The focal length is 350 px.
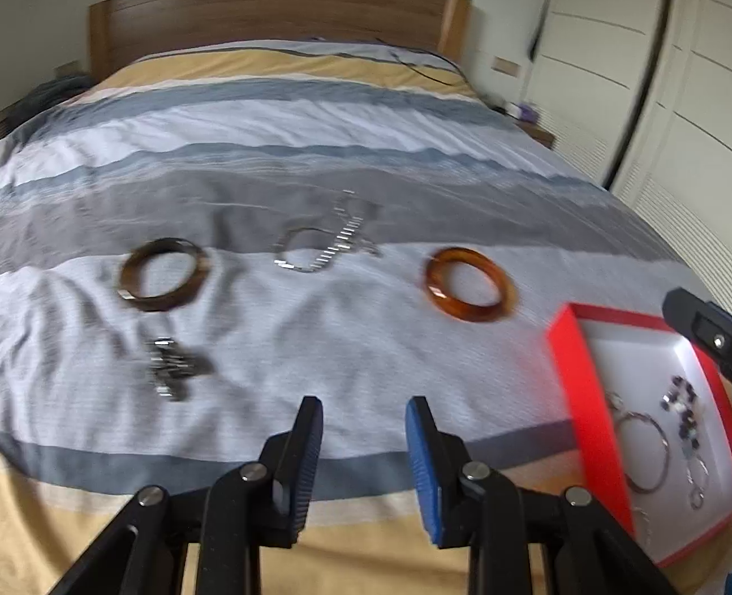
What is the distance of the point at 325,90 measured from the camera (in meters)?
0.803

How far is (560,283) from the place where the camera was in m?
0.299

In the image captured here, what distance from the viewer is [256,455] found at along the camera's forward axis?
161 mm

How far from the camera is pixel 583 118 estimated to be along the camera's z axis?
124.1 cm

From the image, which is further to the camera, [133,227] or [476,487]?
[133,227]

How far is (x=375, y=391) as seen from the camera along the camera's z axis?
20.1 centimetres

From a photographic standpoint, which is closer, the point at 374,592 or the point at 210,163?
the point at 374,592

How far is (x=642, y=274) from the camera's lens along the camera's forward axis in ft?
1.148

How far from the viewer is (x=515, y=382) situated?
21.5 cm

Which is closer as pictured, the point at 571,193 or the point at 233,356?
the point at 233,356

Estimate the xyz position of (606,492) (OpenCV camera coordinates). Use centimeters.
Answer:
(14.1, 11.1, 14.2)

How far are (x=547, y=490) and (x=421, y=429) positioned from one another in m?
0.135

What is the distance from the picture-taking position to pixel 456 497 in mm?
69

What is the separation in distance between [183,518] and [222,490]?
0.013 metres

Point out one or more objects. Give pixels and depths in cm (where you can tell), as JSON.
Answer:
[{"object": "beaded bracelet", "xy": [680, 397]}, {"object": "silver chain", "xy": [324, 245]}, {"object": "amber bangle", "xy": [468, 285]}, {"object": "dark brown bangle", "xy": [162, 273]}, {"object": "striped bedspread", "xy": [312, 159], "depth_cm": 42.4}]

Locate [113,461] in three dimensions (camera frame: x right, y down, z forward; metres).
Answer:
(-0.137, 0.086, 0.136)

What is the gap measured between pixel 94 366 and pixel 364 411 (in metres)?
0.178

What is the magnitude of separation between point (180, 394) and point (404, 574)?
0.511 ft
